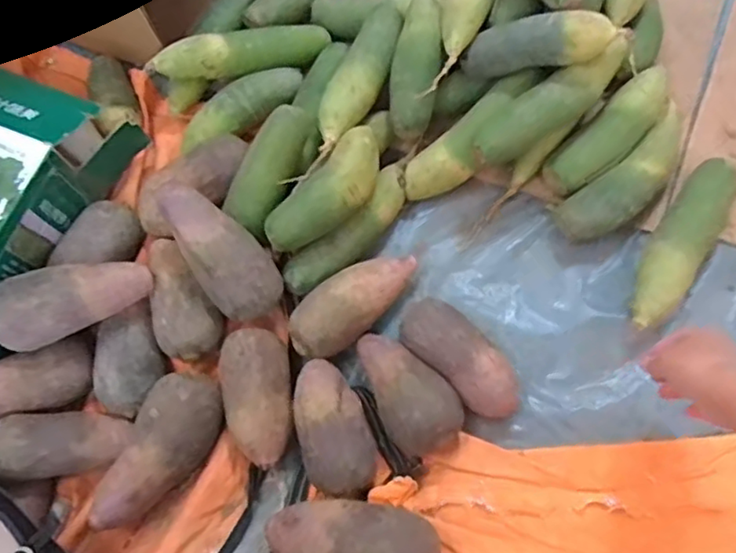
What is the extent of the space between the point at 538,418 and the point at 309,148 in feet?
1.30

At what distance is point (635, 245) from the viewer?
72.8 cm

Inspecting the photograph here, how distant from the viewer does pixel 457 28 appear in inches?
28.09

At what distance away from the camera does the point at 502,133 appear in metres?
0.67

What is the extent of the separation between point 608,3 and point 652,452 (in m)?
0.52

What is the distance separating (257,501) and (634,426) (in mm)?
404

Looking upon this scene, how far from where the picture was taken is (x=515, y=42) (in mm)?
697

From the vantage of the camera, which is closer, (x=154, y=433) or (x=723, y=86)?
(x=154, y=433)

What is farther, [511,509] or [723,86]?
[723,86]

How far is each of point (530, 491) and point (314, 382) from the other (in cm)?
24.6

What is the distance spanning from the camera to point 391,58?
74.8cm

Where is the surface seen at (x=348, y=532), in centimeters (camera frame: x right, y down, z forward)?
(-1.8, 23.3, 57.3)

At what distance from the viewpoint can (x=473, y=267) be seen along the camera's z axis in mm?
728

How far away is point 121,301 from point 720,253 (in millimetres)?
668

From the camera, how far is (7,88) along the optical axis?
28.13 inches

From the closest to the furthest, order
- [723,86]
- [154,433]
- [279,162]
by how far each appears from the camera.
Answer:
[154,433] → [279,162] → [723,86]

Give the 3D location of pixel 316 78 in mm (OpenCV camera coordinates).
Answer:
(-62, -239, 761)

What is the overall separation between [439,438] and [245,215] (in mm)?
316

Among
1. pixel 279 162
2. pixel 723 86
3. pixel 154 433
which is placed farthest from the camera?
pixel 723 86

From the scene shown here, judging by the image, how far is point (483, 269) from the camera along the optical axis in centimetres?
72.6

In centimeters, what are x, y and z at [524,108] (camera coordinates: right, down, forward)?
(16.8, -18.0, 67.5)

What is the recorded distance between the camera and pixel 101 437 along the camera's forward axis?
0.65 m

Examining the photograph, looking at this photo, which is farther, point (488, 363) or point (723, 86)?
point (723, 86)
